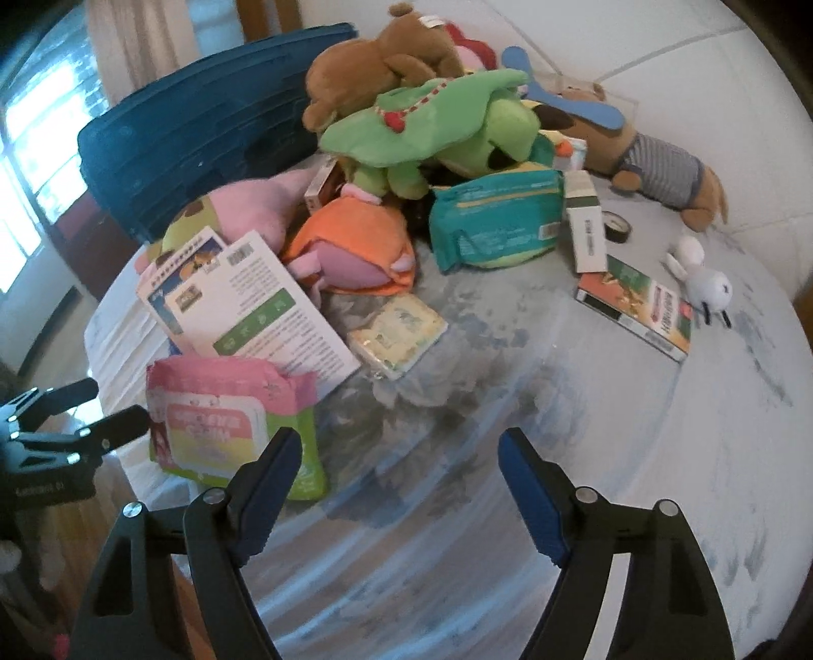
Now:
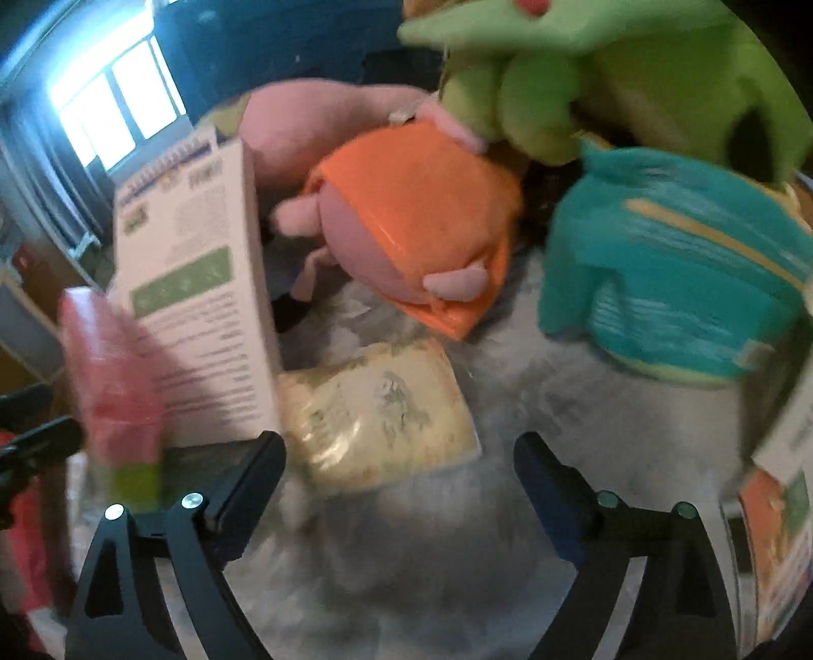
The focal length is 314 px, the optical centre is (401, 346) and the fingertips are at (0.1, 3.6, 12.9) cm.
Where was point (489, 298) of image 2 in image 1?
[413, 267]
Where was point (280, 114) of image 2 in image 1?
[244, 209]
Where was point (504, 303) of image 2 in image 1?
[418, 269]
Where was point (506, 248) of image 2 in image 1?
[408, 242]
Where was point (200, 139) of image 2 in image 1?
[205, 237]
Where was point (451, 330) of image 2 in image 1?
[405, 287]
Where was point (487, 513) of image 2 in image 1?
[466, 345]
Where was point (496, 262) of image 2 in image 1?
[408, 250]
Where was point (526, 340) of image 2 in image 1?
[436, 280]
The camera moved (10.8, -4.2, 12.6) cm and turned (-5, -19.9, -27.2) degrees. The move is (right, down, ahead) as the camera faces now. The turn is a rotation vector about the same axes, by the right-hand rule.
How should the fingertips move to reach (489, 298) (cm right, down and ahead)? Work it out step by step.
Same point in image 1: (413, 267)
Lens distortion: small
Corrected for the turn = (413, 267) rotated by (5, 19.9, 27.2) degrees = (574, 272)
Shift in x = 574 − 489 = 85 px
Pixels from centre = 574 − 401 = 173 px
Depth = (focal length × move right − pixels from centre × move ahead) ÷ shift = (314 × 10.8 − 173 × 12.6) ÷ 85 = (3391.2 − 2179.8) ÷ 85 = 1211.4 ÷ 85 = 14.3 cm
Right of the camera = (x − centre x) × depth ÷ focal length = (489 − 401) × 14.3 ÷ 314 = 4.0 cm
Down from the camera = (y − centre y) × depth ÷ focal length = (298 − 346) × 14.3 ÷ 314 = -2.2 cm
From the fingertips = (right, down, depth) − fingertips = (4.0, -2.2, 14.3) − (0.1, 3.6, 12.9) = (3.9, -5.8, 1.4) cm
Between the fingers? no
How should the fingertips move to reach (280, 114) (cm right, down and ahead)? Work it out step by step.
Same point in image 1: (244, 209)
Lens distortion: too large to triangulate
Depth by eye ≈ 16.6 cm
Right of the camera ≈ -8.7 cm
Down from the camera ≈ -16.6 cm
From the fingertips = (right, down, depth) − fingertips = (-8.7, -16.6, 16.6) − (0.1, 3.6, 12.9) = (-8.8, -20.2, 3.7) cm
Between the fingers? no
